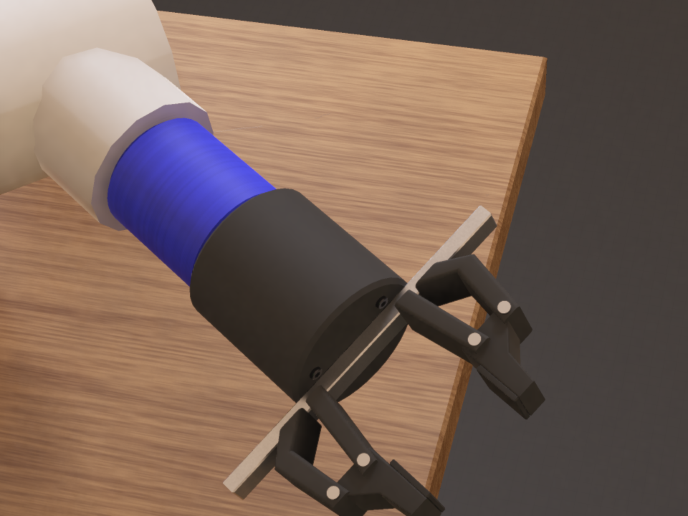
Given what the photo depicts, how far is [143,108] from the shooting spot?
61.9cm

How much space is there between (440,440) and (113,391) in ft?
0.50

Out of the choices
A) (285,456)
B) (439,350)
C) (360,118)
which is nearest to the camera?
(285,456)

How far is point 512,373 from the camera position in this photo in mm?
552

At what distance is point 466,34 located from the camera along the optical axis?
81.16 inches

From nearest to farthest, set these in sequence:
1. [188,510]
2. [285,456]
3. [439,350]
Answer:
[285,456] → [188,510] → [439,350]

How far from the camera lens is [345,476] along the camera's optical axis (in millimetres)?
555

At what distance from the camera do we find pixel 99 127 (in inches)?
24.31

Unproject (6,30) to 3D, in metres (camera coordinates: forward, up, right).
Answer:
(0.634, 0.088, -0.131)

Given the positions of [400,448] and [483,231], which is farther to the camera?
[400,448]

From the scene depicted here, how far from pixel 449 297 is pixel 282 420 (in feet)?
0.24

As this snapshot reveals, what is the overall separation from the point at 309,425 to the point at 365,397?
0.547 feet

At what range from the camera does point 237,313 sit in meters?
0.58

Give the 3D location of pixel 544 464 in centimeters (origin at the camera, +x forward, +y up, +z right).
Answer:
(157.7, -19.9, 19.3)

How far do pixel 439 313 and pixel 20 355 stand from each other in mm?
278

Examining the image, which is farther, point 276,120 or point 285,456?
point 276,120

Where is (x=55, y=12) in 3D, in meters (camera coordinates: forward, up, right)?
(0.640, 0.096, -0.113)

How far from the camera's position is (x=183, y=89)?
906mm

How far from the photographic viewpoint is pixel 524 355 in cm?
167.7

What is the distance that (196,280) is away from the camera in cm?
59.1

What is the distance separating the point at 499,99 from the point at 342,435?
37.0 centimetres

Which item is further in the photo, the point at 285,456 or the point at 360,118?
the point at 360,118
